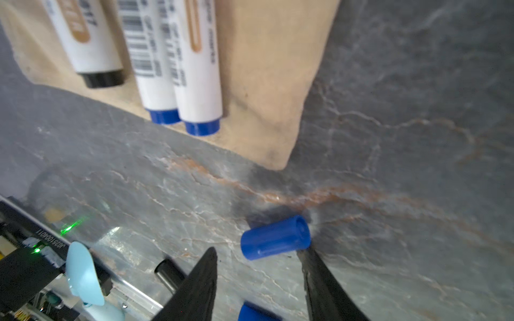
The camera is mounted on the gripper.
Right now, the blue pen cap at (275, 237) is 2.0 centimeters from the gripper tips.
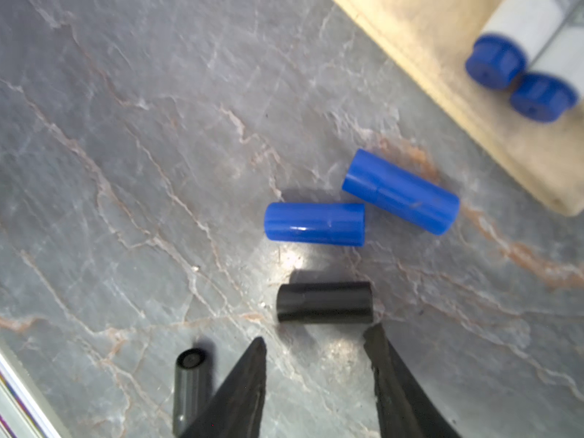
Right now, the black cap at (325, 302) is 2.0 centimeters from the gripper tips.
